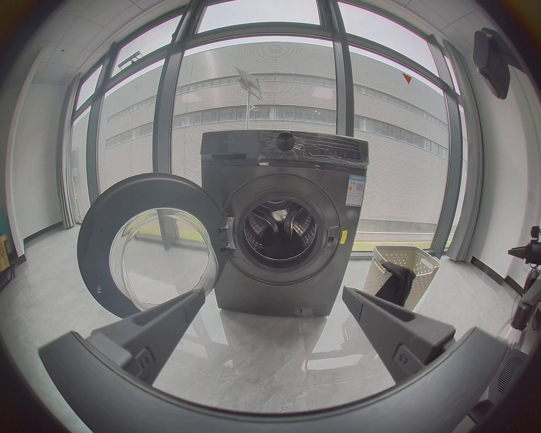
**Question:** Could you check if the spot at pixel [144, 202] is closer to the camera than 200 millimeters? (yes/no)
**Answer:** no

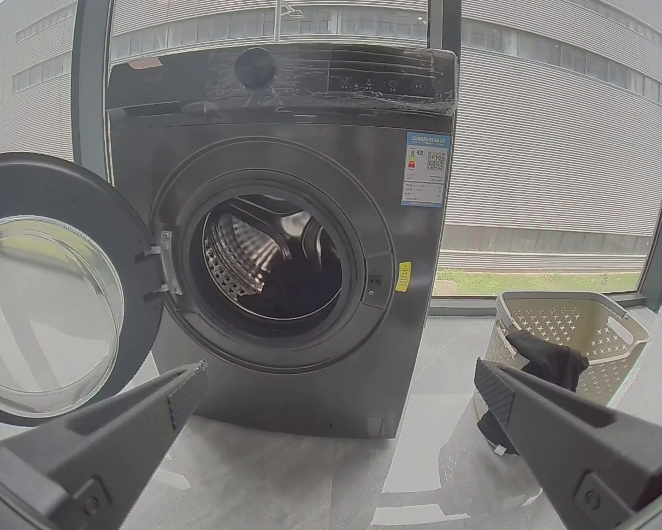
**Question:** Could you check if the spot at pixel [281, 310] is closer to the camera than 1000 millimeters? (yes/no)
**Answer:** yes

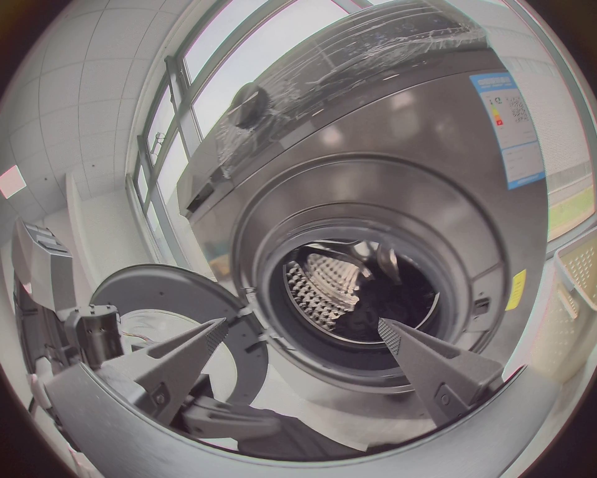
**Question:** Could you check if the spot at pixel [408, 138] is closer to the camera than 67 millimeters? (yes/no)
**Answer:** no

